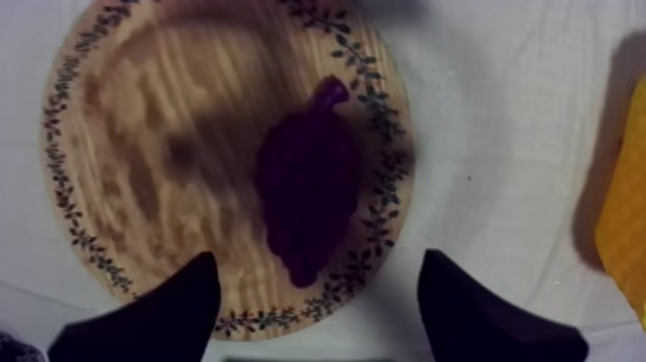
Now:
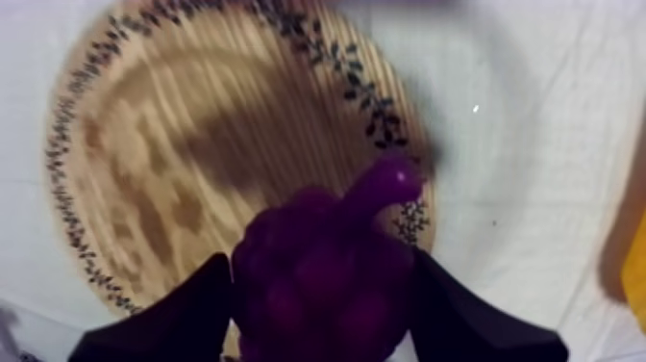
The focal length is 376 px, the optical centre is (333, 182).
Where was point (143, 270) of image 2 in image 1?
[128, 228]
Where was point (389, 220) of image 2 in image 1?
[371, 171]
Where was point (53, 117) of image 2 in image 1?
[56, 76]
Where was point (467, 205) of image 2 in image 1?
[443, 160]
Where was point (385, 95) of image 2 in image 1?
[368, 54]
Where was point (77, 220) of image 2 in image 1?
[66, 179]
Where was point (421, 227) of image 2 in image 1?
[400, 177]
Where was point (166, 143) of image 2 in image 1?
[164, 99]
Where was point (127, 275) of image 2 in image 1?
[111, 235]
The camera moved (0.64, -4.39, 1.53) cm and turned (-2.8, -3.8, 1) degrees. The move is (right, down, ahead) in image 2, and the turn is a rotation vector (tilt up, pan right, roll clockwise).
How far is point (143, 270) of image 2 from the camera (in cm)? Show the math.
In image 1: (128, 228)
Lens distortion: too large to triangulate
Depth ≈ 27.1 cm
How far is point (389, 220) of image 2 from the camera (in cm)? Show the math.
In image 1: (371, 171)
Lens distortion: small
Without the rotation = (371, 171) rotated by (2.8, 3.8, -1) degrees = (396, 151)
Parallax in y = 151 - 220 = -69 px
Pixels from centre = 151 - 182 = -31 px
Depth = (focal length × move down - pixels from centre × move ahead) / parallax = (376 × (-4.39) - (-31) × 1.53) / (-69) = (-1650.64 - (-47.43)) / (-69) = -1603.21 / (-69) = 23.2 cm
